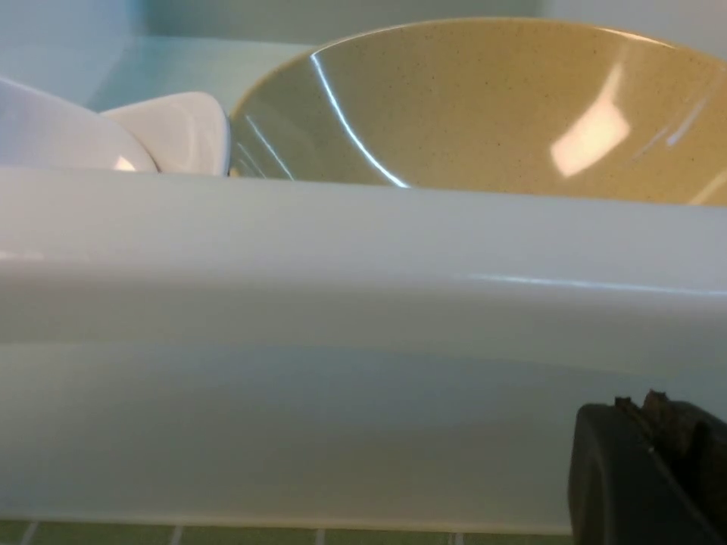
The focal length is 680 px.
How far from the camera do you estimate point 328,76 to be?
1.117 feet

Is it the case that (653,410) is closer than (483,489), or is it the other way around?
(653,410)

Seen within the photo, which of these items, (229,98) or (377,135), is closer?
(377,135)

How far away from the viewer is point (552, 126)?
36.0 centimetres

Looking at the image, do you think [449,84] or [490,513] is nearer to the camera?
[490,513]

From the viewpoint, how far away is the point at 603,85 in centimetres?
35.0

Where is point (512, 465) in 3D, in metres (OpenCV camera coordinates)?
(0.041, 0.053, 0.188)

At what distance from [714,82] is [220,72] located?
36.5cm

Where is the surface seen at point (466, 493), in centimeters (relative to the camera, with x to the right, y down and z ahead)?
(3.1, 6.6, 20.2)

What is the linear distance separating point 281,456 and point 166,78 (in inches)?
16.27

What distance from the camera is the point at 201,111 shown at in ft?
0.91

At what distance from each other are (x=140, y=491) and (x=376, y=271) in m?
0.12

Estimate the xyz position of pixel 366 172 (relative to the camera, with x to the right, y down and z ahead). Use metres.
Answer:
(0.002, -0.051, 0.348)

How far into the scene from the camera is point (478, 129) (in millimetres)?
365

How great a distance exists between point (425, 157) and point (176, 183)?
231mm

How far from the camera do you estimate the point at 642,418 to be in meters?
0.11

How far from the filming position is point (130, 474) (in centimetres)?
19.6

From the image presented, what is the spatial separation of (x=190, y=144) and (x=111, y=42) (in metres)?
0.33

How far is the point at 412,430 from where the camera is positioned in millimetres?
175

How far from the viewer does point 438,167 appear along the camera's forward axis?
36.1 centimetres

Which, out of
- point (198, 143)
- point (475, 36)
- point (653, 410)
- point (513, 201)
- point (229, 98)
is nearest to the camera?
point (653, 410)

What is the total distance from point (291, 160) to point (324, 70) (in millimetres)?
54

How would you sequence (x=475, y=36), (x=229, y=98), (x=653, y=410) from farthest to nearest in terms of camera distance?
1. (x=229, y=98)
2. (x=475, y=36)
3. (x=653, y=410)
